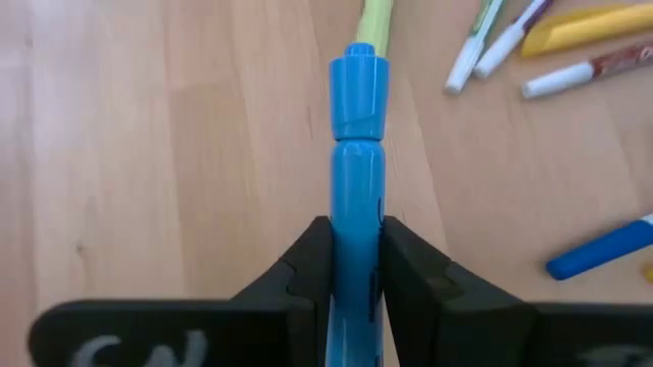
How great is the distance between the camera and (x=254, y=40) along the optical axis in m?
0.198

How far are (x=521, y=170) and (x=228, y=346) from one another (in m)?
0.174

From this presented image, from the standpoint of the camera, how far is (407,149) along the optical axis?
0.177 metres

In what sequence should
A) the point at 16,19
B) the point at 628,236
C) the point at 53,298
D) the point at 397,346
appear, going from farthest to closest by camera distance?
the point at 16,19 > the point at 53,298 > the point at 628,236 > the point at 397,346

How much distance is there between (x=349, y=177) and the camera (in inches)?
3.70

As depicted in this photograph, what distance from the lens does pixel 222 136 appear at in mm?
191

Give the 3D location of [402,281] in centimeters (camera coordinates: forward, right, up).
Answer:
(8.1, 1.9, -2.4)

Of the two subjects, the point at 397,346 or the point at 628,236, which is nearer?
the point at 397,346

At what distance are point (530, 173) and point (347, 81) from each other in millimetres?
124

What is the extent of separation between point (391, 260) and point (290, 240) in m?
0.098

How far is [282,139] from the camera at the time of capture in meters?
0.186

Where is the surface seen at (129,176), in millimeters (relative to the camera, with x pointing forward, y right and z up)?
(196, -117, 4)

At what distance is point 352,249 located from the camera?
93 mm

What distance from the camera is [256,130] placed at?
189 mm

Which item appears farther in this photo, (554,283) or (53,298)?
(53,298)

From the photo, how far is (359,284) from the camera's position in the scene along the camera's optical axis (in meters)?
0.093

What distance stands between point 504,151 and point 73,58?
0.878 feet

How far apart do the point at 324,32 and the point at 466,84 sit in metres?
0.085

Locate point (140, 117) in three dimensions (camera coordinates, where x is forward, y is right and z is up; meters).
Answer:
(0.200, -0.113, 0.040)

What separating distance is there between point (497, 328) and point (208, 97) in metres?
0.191

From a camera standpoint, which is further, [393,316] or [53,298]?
[53,298]

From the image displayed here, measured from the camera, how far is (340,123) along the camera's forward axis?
0.097 metres

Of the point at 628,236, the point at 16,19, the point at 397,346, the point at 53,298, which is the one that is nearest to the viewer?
the point at 397,346
